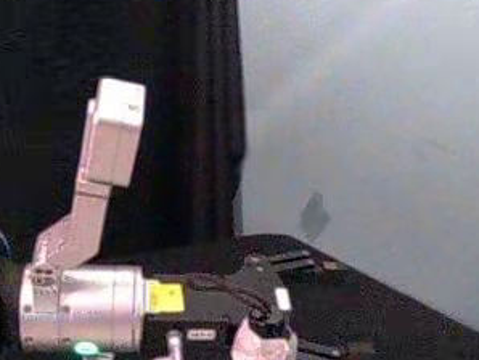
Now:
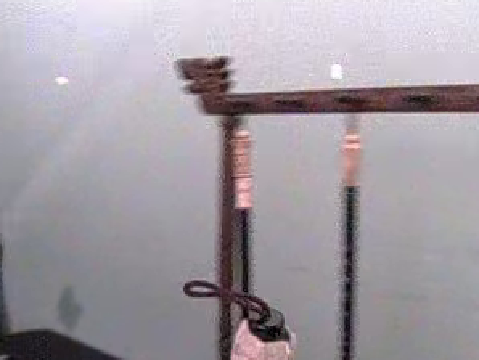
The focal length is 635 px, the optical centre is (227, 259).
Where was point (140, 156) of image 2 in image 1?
[435, 55]
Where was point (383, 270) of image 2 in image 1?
out of view
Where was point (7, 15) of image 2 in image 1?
out of view
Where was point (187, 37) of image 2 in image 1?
out of view
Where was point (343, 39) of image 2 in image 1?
out of view
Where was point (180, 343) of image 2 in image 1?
[448, 267]
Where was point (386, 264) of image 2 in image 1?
out of view
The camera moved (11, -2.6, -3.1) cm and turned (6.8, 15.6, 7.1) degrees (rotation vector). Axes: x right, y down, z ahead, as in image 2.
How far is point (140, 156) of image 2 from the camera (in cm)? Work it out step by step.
Match in image 1: (435, 55)
Lens distortion: small
Without the rotation = (435, 55) rotated by (-6.8, -15.6, -7.1) degrees = (232, 131)
Shift in x = 232 − 140 = 92 px
Pixels from centre = 232 − 227 = 5 px
Depth = (focal length × move right − pixels from centre × move ahead) ÷ shift = (635 × 11 − 5 × (-3.1)) ÷ 92 = (6985 − (-15.5)) ÷ 92 = 7000.5 ÷ 92 = 76.1 cm
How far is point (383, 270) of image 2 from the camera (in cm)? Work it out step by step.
Match in image 1: out of view, so can't triangulate
Depth ≈ 55.4 cm
